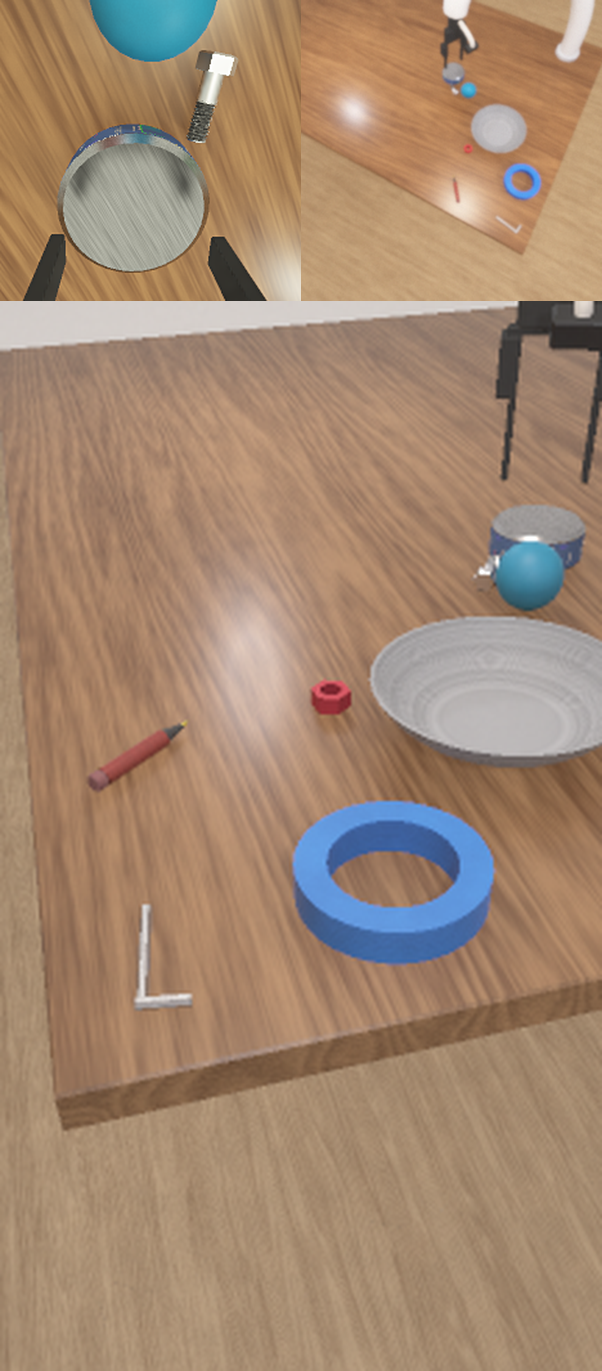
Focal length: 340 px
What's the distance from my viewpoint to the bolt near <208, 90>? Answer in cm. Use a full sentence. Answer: The depth of the bolt near <208, 90> is 18.9 cm.
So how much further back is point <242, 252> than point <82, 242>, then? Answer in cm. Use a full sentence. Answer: The depth offset of point <242, 252> relative to point <82, 242> is 5.0 cm.
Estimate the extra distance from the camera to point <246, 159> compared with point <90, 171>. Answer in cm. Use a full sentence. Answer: Measured from the camera, point <246, 159> sits behind point <90, 171> by 4.3 cm.
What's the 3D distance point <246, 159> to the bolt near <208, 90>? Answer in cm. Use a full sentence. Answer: A straight line from point <246, 159> to the bolt near <208, 90> would be 5.4 cm long.
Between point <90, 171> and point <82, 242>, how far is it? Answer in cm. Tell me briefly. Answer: Straight-line distance, point <82, 242> to point <90, 171>: 4.3 cm.
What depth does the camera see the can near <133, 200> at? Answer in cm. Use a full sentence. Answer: The range from the camera to the can near <133, 200> is 17.9 cm.
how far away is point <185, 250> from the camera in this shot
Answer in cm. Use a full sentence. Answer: The distance between the lens and point <185, 250> is 19.0 cm.
